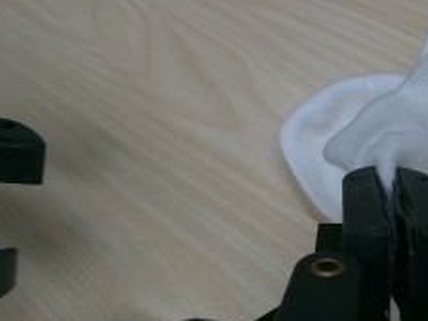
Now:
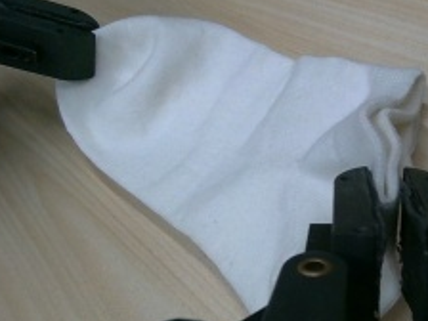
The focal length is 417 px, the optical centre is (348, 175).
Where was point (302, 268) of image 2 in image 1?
on the gripper
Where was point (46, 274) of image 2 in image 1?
out of view
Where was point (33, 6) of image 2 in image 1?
moved
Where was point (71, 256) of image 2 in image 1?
out of view
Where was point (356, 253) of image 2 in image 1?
on the gripper
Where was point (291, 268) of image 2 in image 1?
on the gripper
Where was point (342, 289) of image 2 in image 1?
on the gripper
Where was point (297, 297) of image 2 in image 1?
on the gripper
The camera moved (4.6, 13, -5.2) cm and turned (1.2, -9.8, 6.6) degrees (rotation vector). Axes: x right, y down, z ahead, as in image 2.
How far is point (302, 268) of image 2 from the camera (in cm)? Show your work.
Same point in image 1: it moves with the camera, so can't triangulate
Depth by eye ~ 6.8 cm
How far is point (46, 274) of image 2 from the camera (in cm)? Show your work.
Same point in image 1: out of view, so can't triangulate
Depth by eye ~ 16.8 cm
